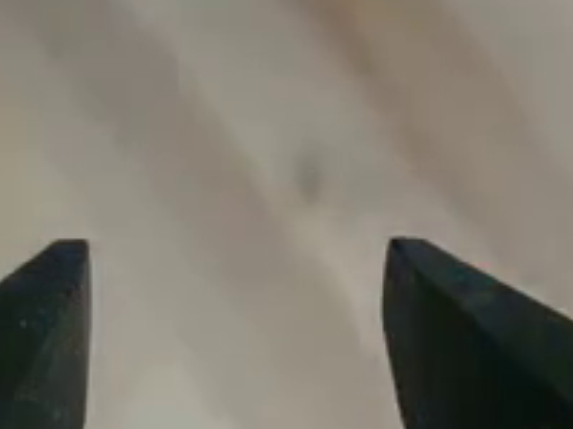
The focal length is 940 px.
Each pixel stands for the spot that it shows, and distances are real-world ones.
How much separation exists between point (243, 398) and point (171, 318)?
27 millimetres

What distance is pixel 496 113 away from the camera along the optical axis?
8.26 inches

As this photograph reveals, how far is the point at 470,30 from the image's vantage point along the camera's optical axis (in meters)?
0.20

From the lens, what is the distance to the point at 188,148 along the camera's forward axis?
22.1 centimetres

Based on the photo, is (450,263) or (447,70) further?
(447,70)

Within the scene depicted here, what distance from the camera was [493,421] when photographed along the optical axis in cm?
9.1

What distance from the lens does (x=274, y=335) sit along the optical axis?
23.3 cm

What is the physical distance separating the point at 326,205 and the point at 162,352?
0.188 feet

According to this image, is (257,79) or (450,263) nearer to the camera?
(450,263)

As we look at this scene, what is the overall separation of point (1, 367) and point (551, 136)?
0.16 meters

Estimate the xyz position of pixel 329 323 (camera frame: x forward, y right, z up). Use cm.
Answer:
(23.0, 1.0, -2.6)

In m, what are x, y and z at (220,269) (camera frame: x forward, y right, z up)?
(0.229, -0.017, -0.013)

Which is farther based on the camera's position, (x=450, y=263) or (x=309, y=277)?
(x=309, y=277)

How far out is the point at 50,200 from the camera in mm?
229

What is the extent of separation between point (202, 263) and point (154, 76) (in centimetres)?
4.7

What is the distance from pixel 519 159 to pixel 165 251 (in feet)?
0.28

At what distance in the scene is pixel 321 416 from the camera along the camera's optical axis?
23.7 cm

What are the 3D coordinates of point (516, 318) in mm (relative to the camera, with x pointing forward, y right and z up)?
(91, 21, -9)

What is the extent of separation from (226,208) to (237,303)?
24 mm

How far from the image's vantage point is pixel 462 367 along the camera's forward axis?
96mm

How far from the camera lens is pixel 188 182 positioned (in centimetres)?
22.3
